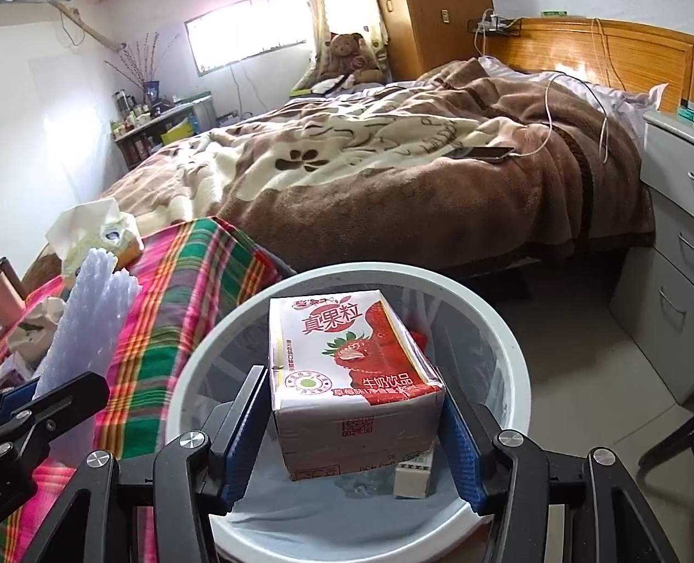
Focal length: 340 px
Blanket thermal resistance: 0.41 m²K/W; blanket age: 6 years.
Q1. Has the strawberry milk carton near (354, 365) got more than 0.07 m of space between it and the camera? True or false?
A1. true

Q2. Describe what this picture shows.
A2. A gripper holds a red and white drink carton with a strawberry on it above a lined round bin, in a bedroom with a brown and cream blanket.

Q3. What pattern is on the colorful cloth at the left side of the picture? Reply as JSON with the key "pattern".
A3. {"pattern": "plaid"}

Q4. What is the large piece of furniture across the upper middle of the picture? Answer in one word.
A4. Bed

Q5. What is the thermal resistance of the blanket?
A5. The blanket's thermal resistance is 0.41 m²K/W.

Q6. What's the z-distance of the spot at pixel (241, 14) from the camera?
A6. 1.88 m

